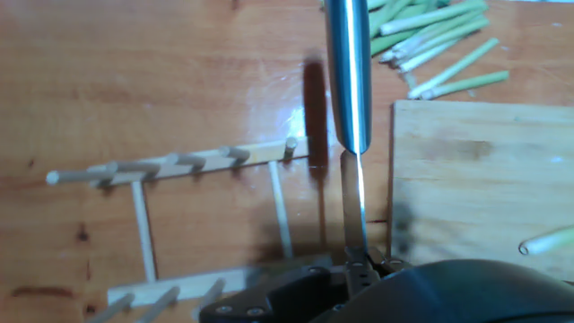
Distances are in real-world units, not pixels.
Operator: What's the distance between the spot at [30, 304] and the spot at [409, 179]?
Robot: I'd say 38.6 centimeters.
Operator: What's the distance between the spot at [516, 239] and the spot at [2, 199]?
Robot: I'd say 49.5 centimeters.
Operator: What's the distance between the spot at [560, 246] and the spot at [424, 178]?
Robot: I'd say 13.9 centimeters.
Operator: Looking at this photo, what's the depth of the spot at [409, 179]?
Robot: I'd say 38.4 centimeters.
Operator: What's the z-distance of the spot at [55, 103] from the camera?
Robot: The camera is 39.9 centimeters from the spot at [55, 103].
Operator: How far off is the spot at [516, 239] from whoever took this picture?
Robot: Close to 38.2 centimeters.
